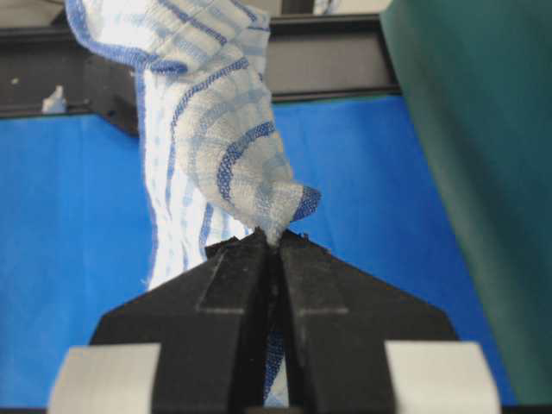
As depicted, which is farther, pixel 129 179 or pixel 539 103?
pixel 129 179

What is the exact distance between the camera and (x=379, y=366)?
0.253ft

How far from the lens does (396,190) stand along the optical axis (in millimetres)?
588

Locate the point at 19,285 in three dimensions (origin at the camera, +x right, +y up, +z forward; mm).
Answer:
(-235, -66, 520)

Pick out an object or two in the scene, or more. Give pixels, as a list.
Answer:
- towel [219, 147]

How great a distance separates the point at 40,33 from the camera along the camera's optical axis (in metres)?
0.629

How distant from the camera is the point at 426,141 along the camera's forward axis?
1.961 ft

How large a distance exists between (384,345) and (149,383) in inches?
1.30

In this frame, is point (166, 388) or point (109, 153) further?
point (109, 153)

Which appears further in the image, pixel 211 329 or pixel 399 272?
pixel 399 272

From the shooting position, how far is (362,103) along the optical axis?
24.50 inches

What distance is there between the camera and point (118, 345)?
0.259 feet

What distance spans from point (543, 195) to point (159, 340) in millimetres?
433

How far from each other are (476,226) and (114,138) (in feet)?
1.226

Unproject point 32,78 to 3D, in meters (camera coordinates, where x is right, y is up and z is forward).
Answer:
(-0.261, 0.149, 0.609)

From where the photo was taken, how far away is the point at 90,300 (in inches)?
20.31

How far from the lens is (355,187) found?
58.5cm

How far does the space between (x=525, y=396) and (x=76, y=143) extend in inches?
19.50
